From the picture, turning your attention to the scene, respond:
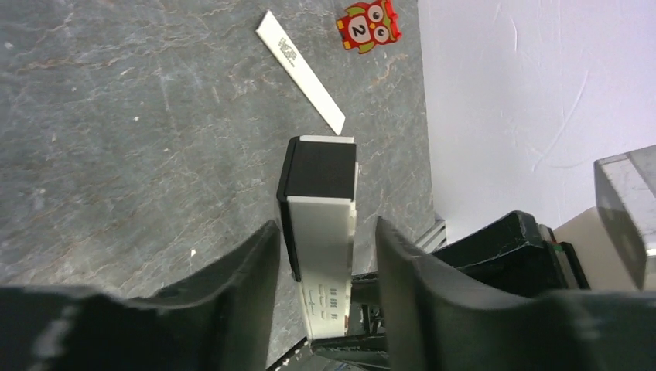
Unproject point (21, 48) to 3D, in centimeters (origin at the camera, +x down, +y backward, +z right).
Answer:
(-6.7, -16.1, -15.2)

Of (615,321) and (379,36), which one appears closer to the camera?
(615,321)

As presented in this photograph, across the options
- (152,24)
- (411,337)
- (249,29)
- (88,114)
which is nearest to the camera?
(411,337)

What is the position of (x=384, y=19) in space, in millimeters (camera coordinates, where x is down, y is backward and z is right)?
(-188, -375, 58)

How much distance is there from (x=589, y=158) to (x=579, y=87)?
12.9 cm

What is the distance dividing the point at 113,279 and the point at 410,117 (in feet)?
1.724

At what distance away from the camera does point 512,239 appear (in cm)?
15.9

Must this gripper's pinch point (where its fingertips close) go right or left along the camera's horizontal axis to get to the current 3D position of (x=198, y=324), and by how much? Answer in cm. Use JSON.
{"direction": "left", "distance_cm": 2.0}

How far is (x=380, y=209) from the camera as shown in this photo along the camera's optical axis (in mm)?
492

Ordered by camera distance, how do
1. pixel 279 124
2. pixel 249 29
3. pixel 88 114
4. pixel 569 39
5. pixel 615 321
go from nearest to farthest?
1. pixel 615 321
2. pixel 88 114
3. pixel 249 29
4. pixel 279 124
5. pixel 569 39

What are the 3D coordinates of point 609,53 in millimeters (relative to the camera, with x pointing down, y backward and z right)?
(-224, -560, 469)

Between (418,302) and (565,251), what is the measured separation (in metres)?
0.123

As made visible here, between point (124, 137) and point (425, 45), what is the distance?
64.2cm

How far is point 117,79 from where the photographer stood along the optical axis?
196mm

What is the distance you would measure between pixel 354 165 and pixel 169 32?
0.637 feet

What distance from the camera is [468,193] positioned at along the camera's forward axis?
723 millimetres

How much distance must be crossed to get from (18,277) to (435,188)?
713mm

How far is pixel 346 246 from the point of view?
0.374 feet

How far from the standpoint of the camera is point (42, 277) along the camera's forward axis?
6.52 inches

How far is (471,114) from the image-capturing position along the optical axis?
2.264ft

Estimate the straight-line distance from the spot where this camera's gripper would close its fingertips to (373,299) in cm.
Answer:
6.7

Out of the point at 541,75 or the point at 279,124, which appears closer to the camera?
the point at 279,124

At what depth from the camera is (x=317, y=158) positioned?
105mm

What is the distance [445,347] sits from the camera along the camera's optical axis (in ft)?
0.197

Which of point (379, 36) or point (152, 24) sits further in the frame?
point (379, 36)

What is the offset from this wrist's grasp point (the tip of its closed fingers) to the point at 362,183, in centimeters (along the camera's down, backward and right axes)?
(-2.2, -29.8, 4.1)

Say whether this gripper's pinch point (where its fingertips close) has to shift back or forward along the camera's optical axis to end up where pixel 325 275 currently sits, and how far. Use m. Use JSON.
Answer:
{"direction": "back", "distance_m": 0.021}
